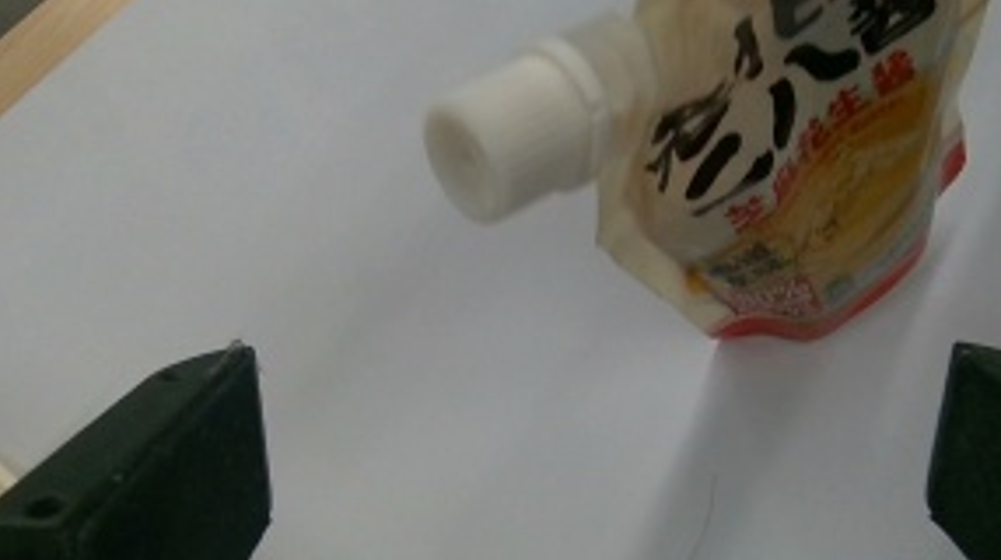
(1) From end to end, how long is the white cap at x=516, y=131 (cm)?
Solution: 2
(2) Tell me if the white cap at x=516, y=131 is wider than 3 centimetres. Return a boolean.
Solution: False
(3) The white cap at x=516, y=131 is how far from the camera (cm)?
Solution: 9
